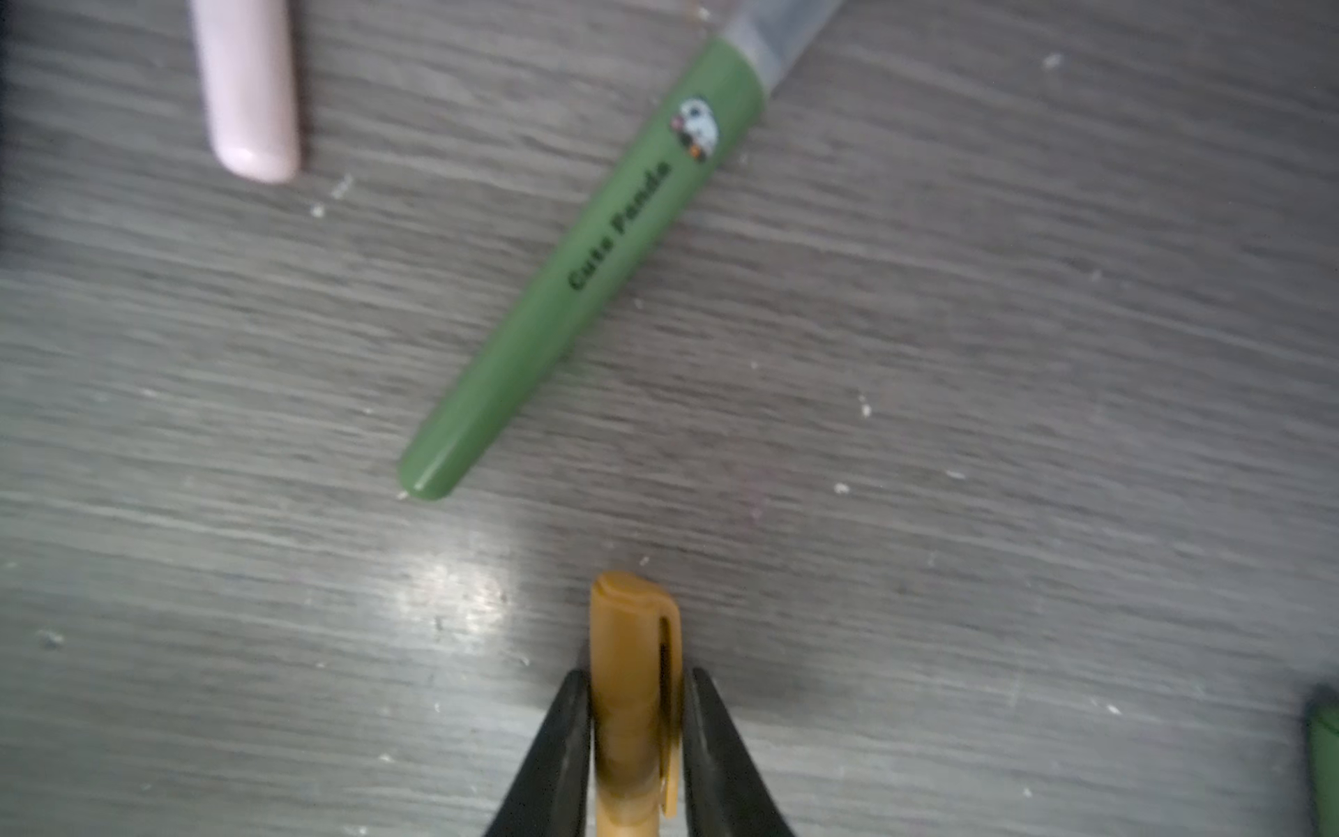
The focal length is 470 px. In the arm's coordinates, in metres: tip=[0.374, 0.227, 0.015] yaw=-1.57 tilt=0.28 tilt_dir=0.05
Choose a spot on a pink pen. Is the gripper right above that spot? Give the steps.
Pink pen: at (244, 39)
Going straight down, the gripper lands at: (648, 690)
Error right in the image ≈ -0.057 m
Error up in the image ≈ 0.105 m
Image right, in the arm's axes = (cos(yaw), sin(yaw)) = (cos(-1.57), sin(-1.57)) = (0.001, -1.000)
Image up, in the arm's axes = (-sin(yaw), cos(yaw)) = (1.000, 0.001)
Move = error right · image right + error up · image up = -0.057 · (0.001, -1.000) + 0.105 · (1.000, 0.001) = (0.105, 0.057) m
Target = tip + move = (0.374, 0.227) + (0.105, 0.057) = (0.479, 0.284) m
Length of the move = √(0.105² + 0.057²) = 0.119 m
Lined up (within 0.02 m)? 0.119 ≥ 0.02, so no
